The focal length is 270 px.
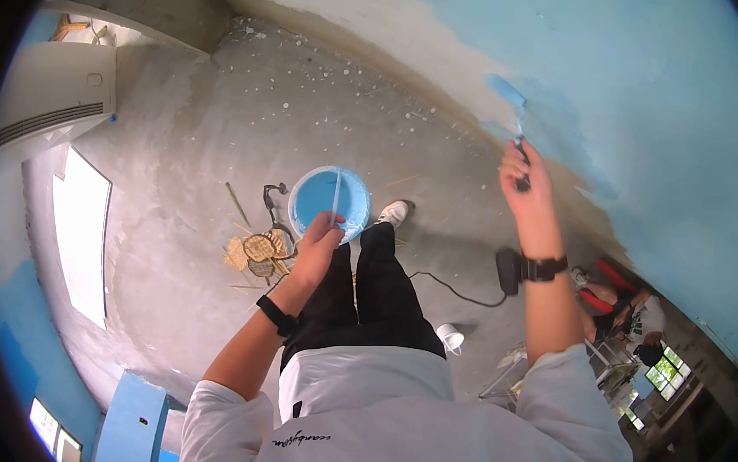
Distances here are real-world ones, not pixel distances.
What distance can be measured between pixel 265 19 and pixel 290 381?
1.220 meters

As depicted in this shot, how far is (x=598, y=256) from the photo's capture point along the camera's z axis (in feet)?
5.663

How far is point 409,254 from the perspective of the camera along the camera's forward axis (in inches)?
53.79

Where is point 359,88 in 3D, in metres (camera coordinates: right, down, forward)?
(-0.045, -0.583, 0.988)

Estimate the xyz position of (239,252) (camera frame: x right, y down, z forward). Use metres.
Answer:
(-0.631, 0.109, 1.188)

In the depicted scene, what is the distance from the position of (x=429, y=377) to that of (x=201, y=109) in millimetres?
1230

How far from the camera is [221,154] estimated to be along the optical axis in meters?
0.987

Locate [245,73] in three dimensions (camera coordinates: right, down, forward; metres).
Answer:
(-0.515, -0.631, 0.864)

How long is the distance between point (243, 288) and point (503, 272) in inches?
50.46

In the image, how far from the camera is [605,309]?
4.834ft

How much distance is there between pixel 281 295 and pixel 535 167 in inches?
16.38

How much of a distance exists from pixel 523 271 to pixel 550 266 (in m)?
0.042

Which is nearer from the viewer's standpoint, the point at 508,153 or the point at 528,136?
the point at 508,153

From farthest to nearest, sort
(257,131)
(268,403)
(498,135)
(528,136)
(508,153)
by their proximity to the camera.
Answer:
(257,131), (498,135), (528,136), (508,153), (268,403)

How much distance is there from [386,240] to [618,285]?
6.830ft

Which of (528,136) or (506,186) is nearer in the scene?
(506,186)

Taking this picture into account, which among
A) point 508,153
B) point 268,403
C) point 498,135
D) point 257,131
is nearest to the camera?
point 268,403

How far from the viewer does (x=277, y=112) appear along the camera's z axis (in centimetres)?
97.3

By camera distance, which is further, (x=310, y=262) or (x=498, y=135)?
(x=498, y=135)

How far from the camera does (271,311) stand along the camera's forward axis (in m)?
0.366

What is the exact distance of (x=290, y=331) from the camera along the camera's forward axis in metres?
0.382

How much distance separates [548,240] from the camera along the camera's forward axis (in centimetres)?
31.5

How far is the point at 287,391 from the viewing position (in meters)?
0.463
